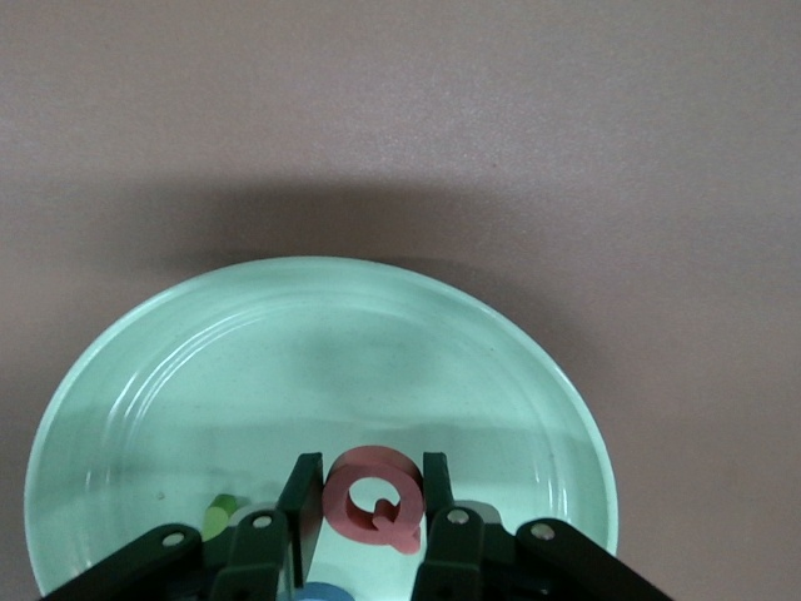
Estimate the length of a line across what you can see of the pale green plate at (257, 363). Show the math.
Real size ≈ 17.3 cm
Edges: (38, 433), (579, 396)
Apparent size = √((579 - 38)² + (433 - 396)²) = 542 px
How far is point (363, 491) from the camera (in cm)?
18.7
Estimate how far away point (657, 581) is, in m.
0.198
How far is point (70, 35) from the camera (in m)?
0.153
